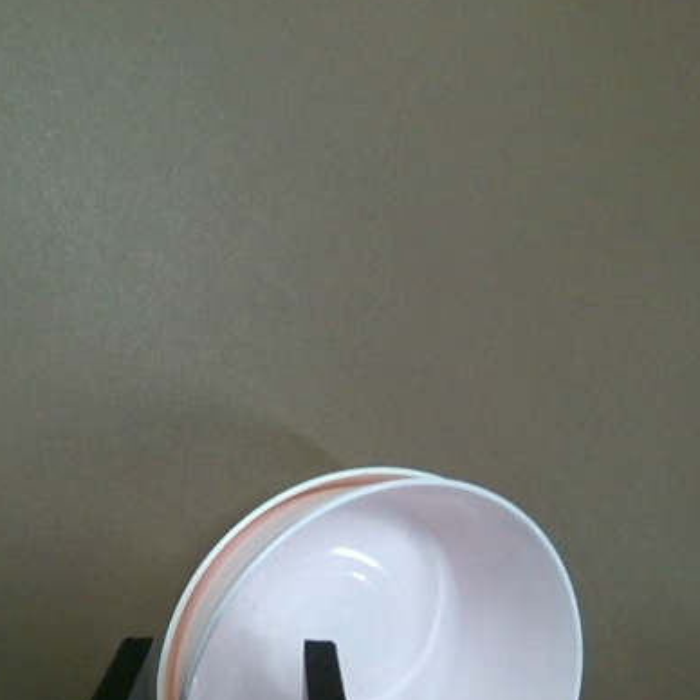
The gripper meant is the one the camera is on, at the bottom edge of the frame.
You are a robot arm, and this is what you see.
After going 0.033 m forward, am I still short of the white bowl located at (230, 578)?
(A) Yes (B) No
B
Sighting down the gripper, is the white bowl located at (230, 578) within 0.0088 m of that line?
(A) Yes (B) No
B
